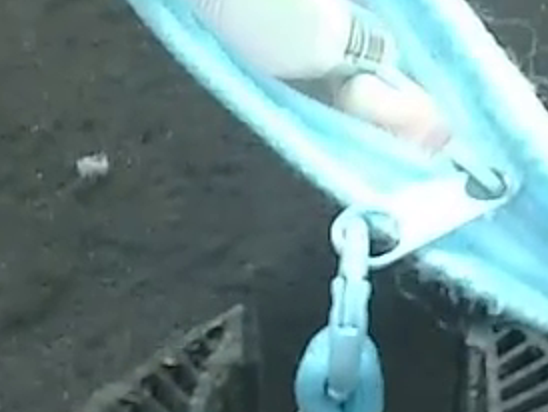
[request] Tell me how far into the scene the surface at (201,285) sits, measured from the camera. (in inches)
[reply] roughly 10.2 inches
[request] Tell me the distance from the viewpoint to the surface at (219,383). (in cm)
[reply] roughly 11.6 centimeters
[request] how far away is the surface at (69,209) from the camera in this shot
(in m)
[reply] roughly 0.270 meters
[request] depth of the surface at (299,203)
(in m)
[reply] roughly 0.286 meters
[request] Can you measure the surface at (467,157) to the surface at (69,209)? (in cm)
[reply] roughly 15.0 centimeters
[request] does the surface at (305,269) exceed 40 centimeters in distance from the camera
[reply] nope
